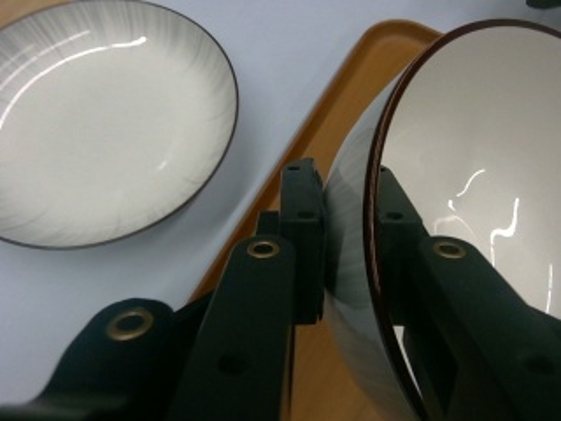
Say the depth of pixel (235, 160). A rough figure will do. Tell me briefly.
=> Roughly 263 mm from the viewpoint.
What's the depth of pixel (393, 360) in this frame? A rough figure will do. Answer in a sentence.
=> Pixel (393, 360) sits about 64 mm away.
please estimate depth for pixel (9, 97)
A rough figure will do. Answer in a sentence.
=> The camera is 268 mm from pixel (9, 97).
